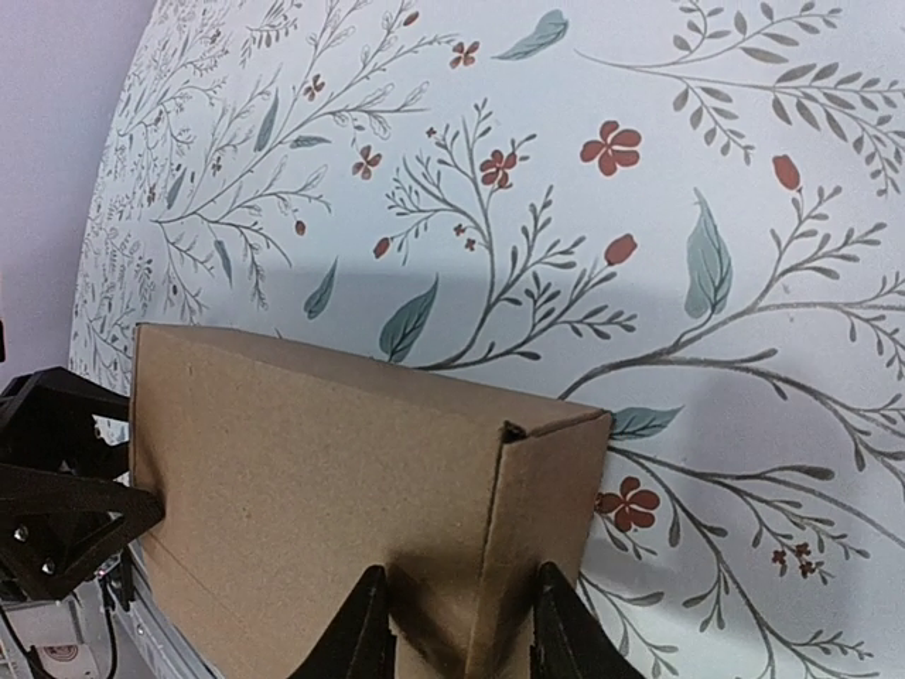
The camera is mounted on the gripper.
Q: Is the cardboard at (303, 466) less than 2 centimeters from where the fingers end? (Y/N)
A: N
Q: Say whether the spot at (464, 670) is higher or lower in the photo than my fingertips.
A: lower
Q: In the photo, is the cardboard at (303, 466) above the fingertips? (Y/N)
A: Y
